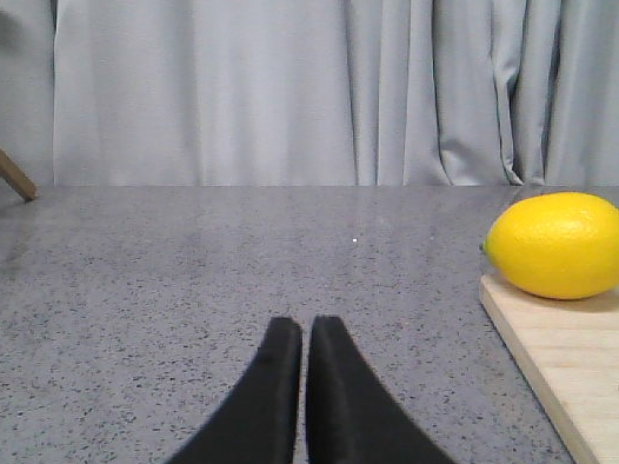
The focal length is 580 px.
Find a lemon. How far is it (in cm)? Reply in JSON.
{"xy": [566, 245], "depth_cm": 33.6}
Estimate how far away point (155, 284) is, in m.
0.44
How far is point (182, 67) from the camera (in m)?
0.69
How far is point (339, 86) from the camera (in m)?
0.69
